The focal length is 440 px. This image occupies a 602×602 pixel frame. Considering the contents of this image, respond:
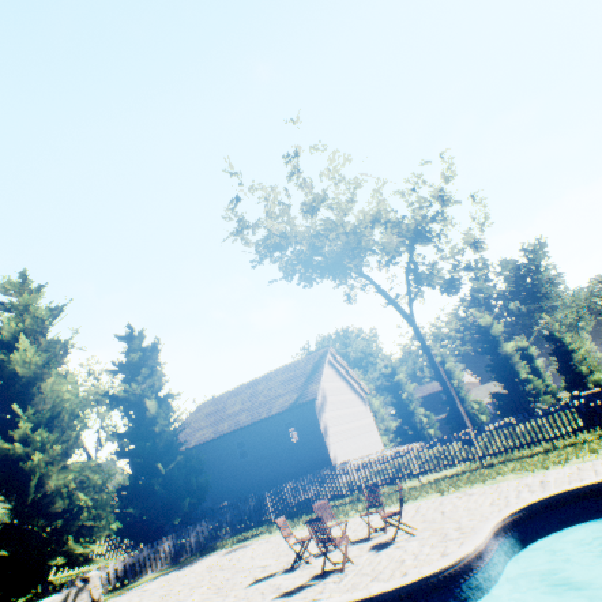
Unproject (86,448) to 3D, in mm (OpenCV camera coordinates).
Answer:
(-19984, 13674, 39859)

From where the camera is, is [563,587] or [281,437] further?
[281,437]

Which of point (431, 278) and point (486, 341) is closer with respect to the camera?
point (431, 278)

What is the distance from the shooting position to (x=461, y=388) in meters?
46.4

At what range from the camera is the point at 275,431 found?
1357 inches

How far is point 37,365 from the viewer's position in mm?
17538

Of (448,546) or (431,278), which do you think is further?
(431,278)

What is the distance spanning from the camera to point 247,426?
3541cm

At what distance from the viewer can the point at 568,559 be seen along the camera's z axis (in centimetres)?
972

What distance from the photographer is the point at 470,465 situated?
18.8 m

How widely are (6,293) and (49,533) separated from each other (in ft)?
35.4

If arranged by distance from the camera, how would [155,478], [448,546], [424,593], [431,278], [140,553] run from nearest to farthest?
[424,593], [448,546], [140,553], [155,478], [431,278]

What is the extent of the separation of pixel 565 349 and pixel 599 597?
122 feet

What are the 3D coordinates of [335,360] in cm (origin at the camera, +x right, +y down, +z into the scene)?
(301, 529, 3969)

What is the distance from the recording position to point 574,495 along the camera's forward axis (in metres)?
10.1

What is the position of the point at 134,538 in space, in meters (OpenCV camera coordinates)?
(-8.45, 11.93, 21.92)

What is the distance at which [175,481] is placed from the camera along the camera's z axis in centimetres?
2192

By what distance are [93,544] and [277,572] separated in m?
9.21

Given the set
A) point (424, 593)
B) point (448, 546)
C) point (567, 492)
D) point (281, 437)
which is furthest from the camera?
point (281, 437)

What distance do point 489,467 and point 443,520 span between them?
21.6 feet

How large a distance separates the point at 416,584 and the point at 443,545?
1743 mm

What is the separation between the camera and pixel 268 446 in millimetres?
34611

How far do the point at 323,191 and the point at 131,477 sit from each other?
20.9m
